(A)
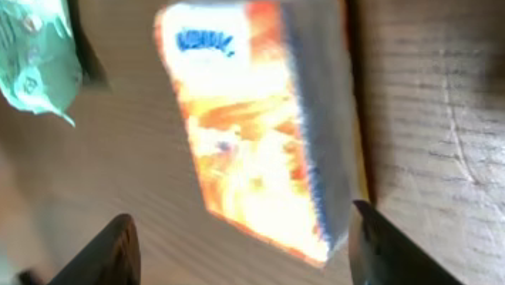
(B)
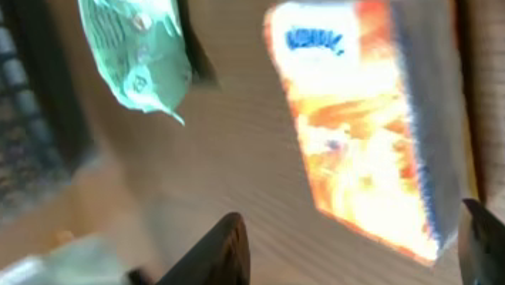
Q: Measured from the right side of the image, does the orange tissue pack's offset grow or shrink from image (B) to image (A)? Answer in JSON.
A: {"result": "grow"}
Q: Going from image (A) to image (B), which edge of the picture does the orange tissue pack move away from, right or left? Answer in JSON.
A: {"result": "left"}
